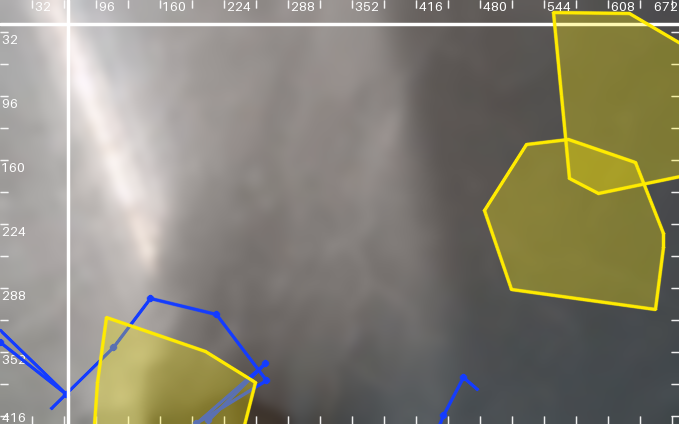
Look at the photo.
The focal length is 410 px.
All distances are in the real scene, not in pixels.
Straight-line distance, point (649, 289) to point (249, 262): 73 mm.
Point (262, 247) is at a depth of 78 mm.
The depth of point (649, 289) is 93 mm.
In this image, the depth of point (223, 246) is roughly 77 mm.
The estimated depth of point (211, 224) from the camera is 75 mm.
